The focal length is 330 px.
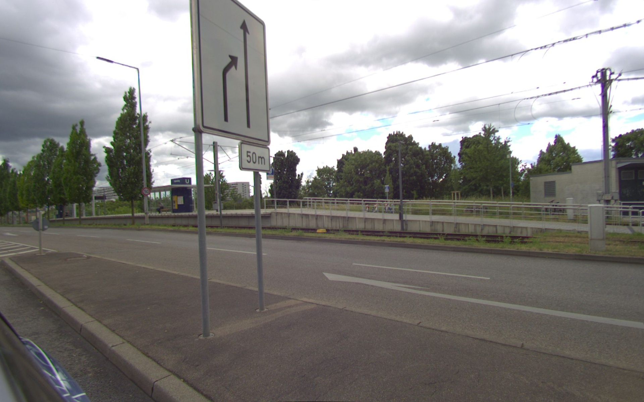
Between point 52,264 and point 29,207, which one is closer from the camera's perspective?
point 52,264

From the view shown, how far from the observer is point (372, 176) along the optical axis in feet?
148

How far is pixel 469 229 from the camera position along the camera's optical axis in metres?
16.0

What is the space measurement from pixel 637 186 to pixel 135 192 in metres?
35.2

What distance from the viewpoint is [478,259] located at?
8.35 metres

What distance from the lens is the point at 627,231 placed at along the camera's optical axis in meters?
12.9

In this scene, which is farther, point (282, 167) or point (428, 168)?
point (282, 167)

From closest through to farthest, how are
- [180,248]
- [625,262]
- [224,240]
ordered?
1. [625,262]
2. [180,248]
3. [224,240]

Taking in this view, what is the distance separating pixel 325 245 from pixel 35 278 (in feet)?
25.9

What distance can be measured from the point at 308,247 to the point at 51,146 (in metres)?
42.7

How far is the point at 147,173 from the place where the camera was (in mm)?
26238

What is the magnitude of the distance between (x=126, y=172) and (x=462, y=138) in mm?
38926

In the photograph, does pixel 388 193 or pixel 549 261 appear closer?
pixel 549 261

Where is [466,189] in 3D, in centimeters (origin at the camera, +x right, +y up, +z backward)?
(1748, 117, -3920)

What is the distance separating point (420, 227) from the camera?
17.5 m

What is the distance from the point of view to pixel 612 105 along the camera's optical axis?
1678 centimetres

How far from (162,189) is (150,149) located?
846cm

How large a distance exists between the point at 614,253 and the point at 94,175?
3885 cm

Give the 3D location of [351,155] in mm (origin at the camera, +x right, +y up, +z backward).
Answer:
(5098, 6332, -49070)

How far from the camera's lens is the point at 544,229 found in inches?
558

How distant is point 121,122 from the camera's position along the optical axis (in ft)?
84.3

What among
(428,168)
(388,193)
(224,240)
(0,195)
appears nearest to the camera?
(224,240)

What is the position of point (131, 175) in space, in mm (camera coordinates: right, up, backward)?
(-13942, 1828, -25192)
